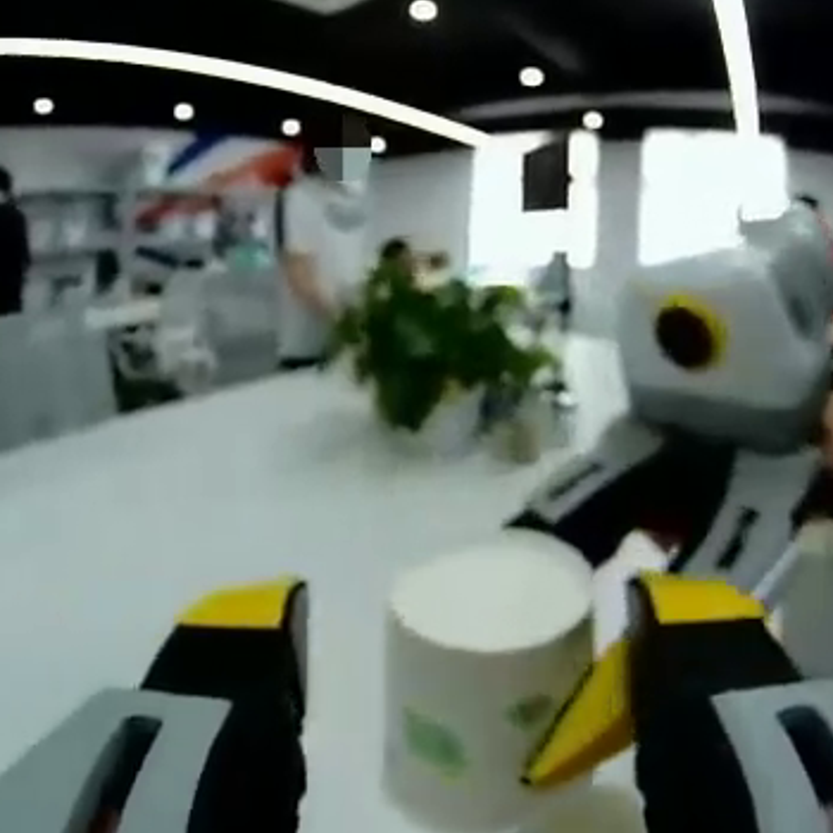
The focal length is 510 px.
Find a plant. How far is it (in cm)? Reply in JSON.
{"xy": [420, 341], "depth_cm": 73.5}
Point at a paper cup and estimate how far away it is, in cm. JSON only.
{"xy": [489, 624], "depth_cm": 10.3}
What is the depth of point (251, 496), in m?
0.68
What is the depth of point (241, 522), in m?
0.60
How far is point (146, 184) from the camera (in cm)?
423.2
